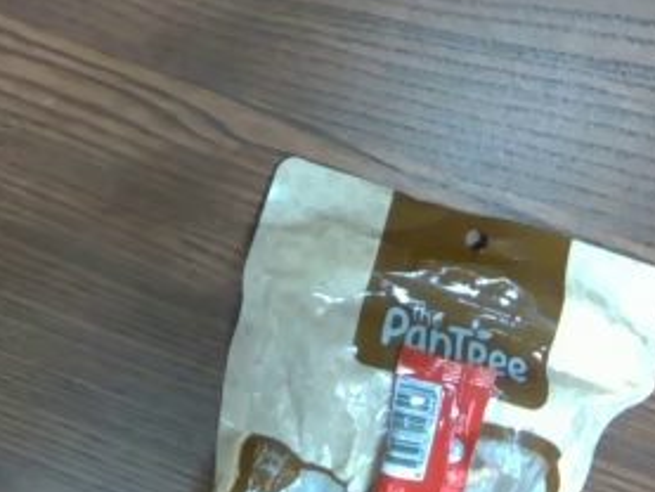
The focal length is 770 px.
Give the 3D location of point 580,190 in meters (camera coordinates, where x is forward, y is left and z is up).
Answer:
(0.287, -0.095, 0.021)

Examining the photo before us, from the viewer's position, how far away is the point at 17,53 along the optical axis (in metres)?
0.282

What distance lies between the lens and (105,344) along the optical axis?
11.61 inches

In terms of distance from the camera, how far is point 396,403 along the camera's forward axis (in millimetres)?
264

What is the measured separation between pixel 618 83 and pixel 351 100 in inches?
3.95

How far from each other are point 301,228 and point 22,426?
13.2 centimetres

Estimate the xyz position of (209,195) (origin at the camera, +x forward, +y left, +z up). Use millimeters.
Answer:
(288, 44, 19)

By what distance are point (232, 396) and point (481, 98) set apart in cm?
14.3

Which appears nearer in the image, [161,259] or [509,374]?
[509,374]

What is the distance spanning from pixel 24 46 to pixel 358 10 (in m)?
0.125

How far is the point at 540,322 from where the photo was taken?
0.903 feet

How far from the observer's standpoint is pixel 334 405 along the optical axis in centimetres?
27.0

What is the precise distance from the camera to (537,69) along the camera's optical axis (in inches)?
11.09

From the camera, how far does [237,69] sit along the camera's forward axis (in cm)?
28.2

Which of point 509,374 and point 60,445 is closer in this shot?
point 509,374

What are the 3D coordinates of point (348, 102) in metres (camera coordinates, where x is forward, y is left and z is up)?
(0.283, -0.008, 0.053)

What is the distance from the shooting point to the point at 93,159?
0.287 meters

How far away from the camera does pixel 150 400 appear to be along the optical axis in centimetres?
29.7

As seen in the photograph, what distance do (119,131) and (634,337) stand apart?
205 millimetres

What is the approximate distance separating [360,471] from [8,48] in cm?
20.0
